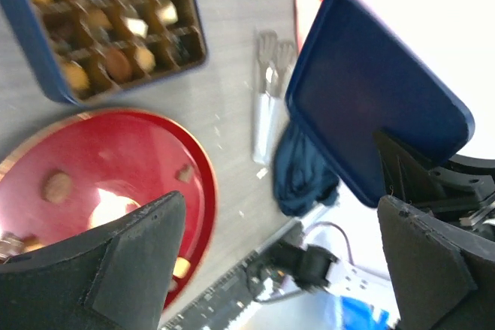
Prompt: If the camera image were accidentally flipped horizontally twice, which side of the gripper would the lid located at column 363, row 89 be on, right or left?
Response: right

Prompt: One statement says the lid is right of the image centre; another says it is left. Which should be rejected, the first or the second?
Response: the second

